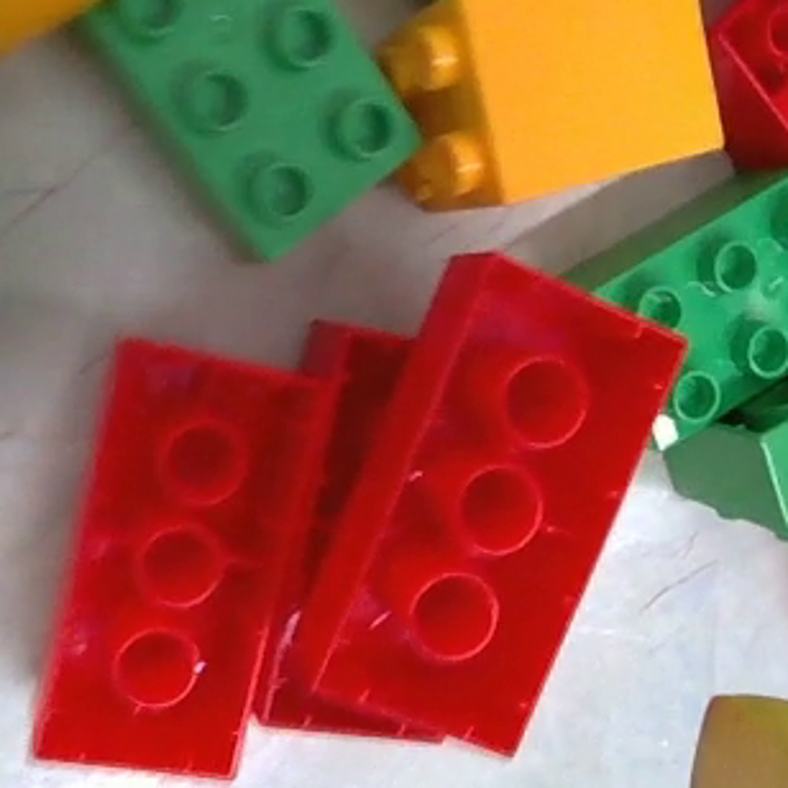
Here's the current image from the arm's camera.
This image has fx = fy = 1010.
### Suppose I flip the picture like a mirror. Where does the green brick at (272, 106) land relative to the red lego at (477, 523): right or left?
right

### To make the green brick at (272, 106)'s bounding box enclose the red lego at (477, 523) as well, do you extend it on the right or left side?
right

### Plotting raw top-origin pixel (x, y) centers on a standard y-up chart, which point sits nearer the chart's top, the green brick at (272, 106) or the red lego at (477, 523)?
the red lego

